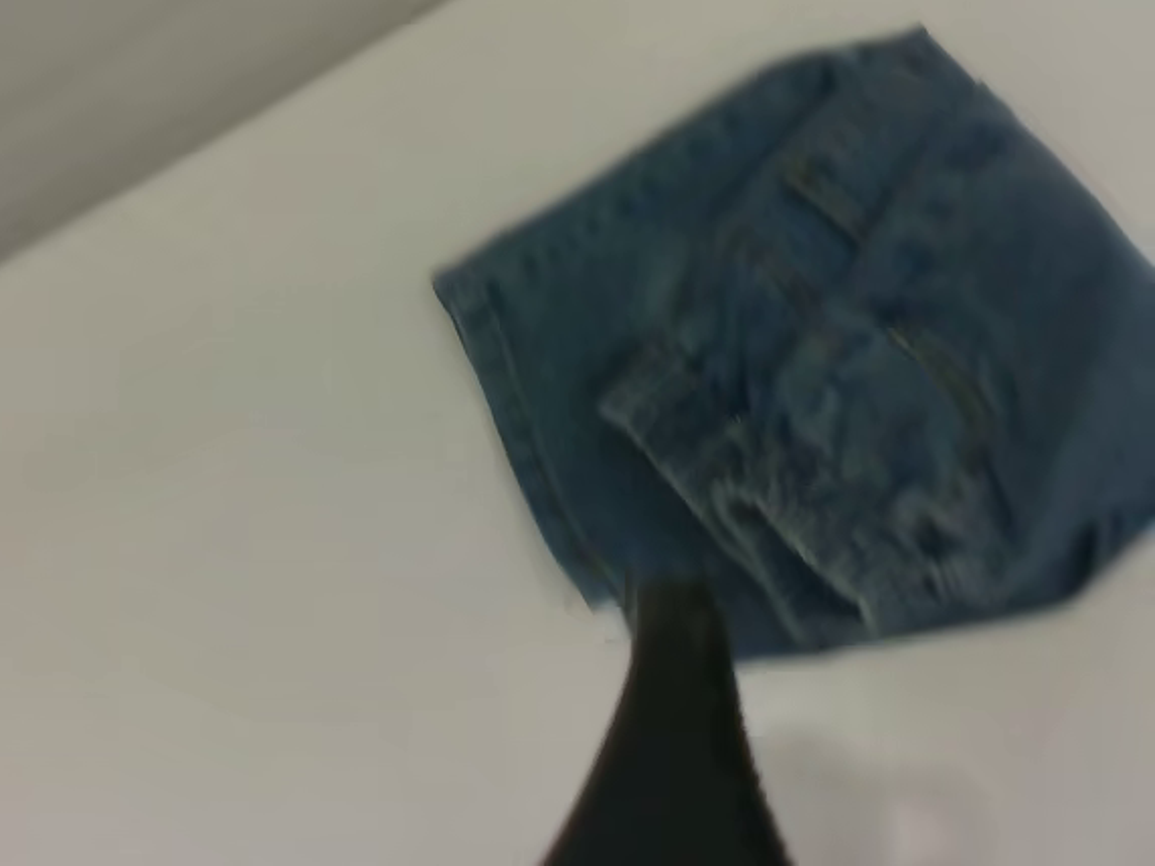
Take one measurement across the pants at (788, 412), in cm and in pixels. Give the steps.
Physical size: about 28.5 cm
Opposite edges: (556, 558), (1107, 213)
Size in pixels = sqrt((1107 - 556)^2 + (558 - 213)^2) = 650 px
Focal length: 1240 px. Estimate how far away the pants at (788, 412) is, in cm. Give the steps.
Distance from the camera = focal length * physical size / size in pixels = 1240 * 28.5 / 650 = 54.4 cm
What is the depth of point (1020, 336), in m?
0.526
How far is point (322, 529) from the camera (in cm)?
59.4
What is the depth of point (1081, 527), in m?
0.509
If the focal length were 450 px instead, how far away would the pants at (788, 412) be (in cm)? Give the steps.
Distance from the camera = focal length * physical size / size in pixels = 450 * 28.5 / 650 = 19.7 cm
